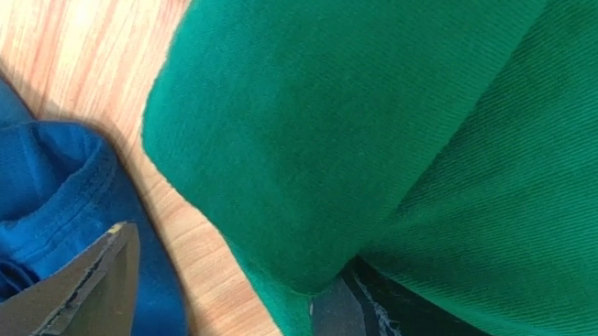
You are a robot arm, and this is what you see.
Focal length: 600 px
**depth of point (558,192)
(Unit: centimetres) A rough figure will do. Digits only.**
11

**Say which is more distant from the camera: point (582,236) or point (27,76).**
point (27,76)

**Now find how far the rumpled dark blue cloth t-shirt at (3,200) is from point (558,192). (Unit: centimetres) A rough figure will do. Digits only.**
16

**If you stretched a string from point (489,182) straight to point (301,203), how long would it be? (Unit: centimetres) A rough figure will do. Digits only.**
4

**How far does the camera sit from the rumpled dark blue cloth t-shirt at (3,200)? (Unit: centimetres) A rough figure will do. Digits only.**
18

**depth of point (519,25)
(Unit: centimetres) A rough figure will do. Digits only.**
10

**Let me check the distance from point (582,236) to point (27,76). (Unit: centimetres) A rough figure will do. Digits only.**
18

**What's the range from the camera to point (489,182)? (Unit: centimetres) A rough figure will do. Digits only.**
12

